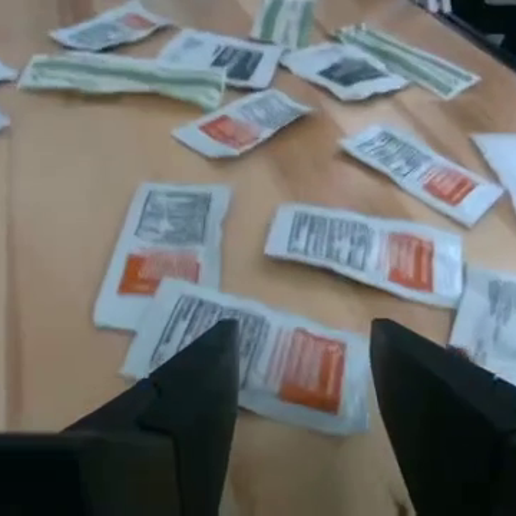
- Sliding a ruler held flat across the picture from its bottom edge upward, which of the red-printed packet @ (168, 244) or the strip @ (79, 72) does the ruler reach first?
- the red-printed packet
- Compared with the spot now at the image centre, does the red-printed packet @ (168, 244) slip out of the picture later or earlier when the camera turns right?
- earlier
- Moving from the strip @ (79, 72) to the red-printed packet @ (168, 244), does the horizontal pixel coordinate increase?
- yes
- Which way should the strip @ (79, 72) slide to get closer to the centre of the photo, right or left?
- right
